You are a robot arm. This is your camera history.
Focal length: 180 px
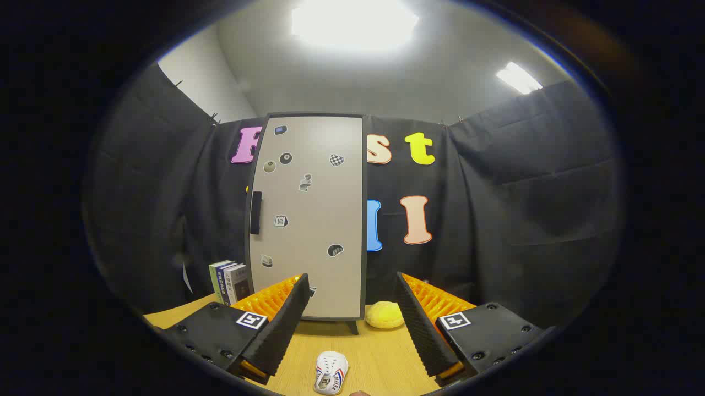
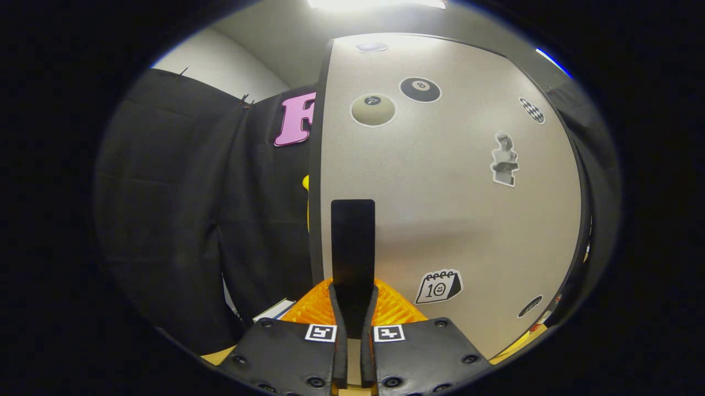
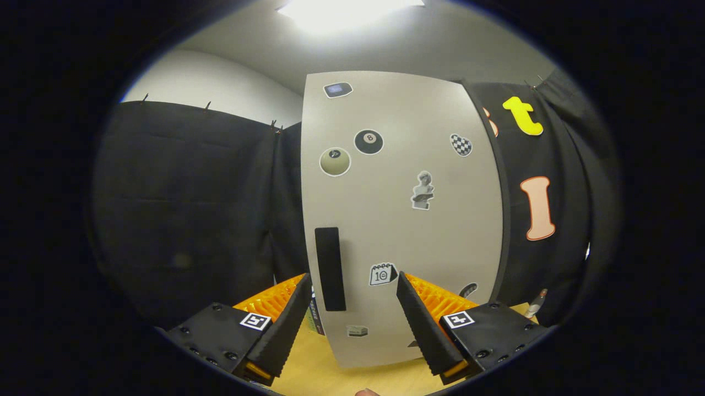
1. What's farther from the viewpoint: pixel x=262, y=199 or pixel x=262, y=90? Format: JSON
{"value": "pixel x=262, y=90"}
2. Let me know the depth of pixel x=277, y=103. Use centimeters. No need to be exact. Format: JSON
{"value_cm": 144}
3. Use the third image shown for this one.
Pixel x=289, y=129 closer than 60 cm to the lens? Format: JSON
{"value": false}
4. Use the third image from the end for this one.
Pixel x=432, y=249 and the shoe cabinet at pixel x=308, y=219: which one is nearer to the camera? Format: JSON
{"value": "shoe cabinet at pixel x=308, y=219"}
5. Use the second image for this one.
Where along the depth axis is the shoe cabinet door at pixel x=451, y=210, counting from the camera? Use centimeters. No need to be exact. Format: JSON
{"value_cm": 14}
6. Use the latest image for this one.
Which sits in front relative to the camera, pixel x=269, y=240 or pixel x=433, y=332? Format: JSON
{"value": "pixel x=433, y=332"}
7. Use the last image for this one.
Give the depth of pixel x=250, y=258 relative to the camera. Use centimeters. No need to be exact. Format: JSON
{"value_cm": 82}
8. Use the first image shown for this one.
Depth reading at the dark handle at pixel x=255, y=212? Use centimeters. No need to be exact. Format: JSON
{"value_cm": 46}
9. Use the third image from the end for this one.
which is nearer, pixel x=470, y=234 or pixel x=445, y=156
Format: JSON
{"value": "pixel x=470, y=234"}
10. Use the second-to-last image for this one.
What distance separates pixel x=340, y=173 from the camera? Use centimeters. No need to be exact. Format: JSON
{"value_cm": 15}
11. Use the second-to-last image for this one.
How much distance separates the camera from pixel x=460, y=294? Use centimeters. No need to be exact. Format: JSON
{"value_cm": 13}
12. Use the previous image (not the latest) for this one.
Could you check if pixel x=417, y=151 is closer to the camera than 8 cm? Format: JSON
{"value": false}
